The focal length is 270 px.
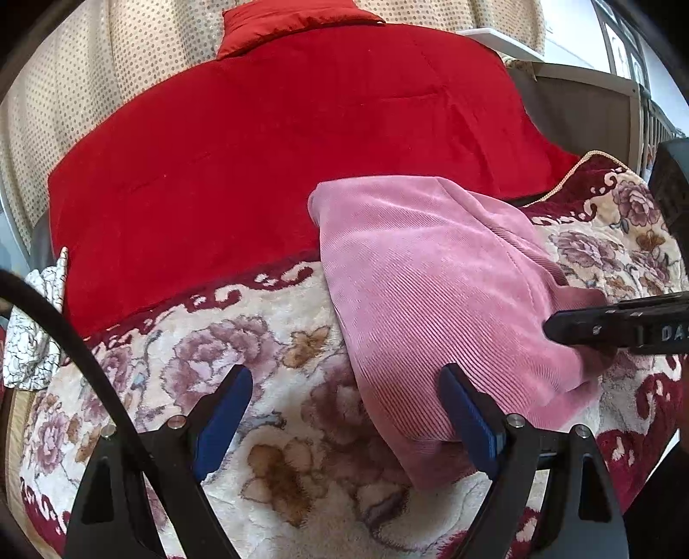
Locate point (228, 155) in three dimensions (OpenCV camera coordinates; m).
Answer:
(-0.210, -0.253, 0.398)

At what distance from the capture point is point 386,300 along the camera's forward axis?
0.523ft

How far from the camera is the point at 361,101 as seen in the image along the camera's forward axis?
40.3cm

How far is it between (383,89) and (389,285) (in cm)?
46.8

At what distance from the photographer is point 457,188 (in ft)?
0.779

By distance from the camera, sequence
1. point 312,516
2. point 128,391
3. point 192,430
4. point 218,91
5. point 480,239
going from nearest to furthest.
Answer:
point 192,430 < point 312,516 < point 480,239 < point 128,391 < point 218,91

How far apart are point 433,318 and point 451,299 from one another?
0.016 m

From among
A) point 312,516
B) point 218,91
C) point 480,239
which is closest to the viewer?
point 312,516

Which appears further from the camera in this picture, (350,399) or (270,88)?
(270,88)

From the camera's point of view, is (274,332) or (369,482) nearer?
(369,482)

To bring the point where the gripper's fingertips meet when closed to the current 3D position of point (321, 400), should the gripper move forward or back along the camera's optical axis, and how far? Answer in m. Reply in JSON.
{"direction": "forward", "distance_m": 0.067}

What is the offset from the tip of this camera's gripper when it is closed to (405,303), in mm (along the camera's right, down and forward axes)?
(36, -30, 20)

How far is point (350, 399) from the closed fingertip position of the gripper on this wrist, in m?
0.077

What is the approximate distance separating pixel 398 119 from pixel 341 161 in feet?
0.483

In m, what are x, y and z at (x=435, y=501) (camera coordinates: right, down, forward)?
(0.056, 0.126, 0.117)

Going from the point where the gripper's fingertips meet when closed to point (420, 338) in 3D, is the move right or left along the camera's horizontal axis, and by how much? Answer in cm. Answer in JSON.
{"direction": "right", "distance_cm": 4.0}

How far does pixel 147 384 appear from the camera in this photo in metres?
0.216

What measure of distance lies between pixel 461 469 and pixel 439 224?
18.1 centimetres

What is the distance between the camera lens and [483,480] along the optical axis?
118mm

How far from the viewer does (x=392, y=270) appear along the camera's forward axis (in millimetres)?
173

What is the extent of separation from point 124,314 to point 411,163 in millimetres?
614

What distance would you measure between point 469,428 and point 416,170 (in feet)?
1.451

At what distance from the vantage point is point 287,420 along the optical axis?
19.0 centimetres

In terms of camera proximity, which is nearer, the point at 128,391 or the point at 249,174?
the point at 128,391

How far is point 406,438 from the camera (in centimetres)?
10.5

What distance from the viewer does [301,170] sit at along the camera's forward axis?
413mm

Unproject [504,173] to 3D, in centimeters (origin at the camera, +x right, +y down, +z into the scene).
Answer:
(32.6, -24.7, 42.1)
